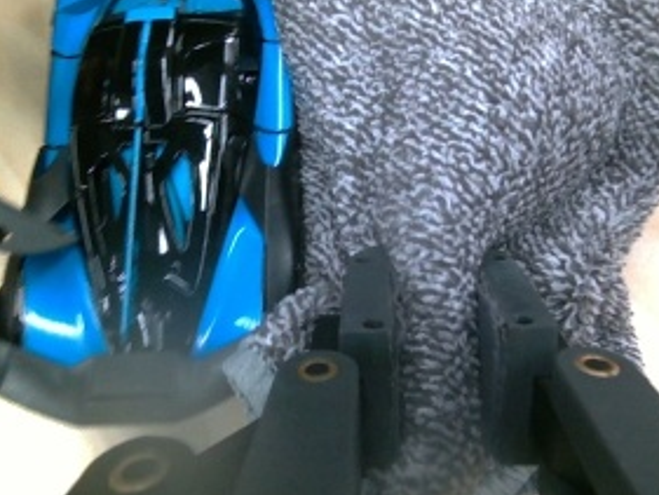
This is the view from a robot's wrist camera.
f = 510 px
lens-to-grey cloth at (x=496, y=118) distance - 7.8 cm
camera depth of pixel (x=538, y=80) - 7.9 cm
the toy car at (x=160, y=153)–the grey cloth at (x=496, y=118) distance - 7.3 cm
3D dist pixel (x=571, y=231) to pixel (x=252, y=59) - 8.4 cm
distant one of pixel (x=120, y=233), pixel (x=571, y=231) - Pixel (x=120, y=233)
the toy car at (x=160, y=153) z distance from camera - 11.6 cm
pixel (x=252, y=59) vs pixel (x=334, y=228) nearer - Pixel (x=334, y=228)
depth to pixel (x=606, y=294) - 8.7 cm
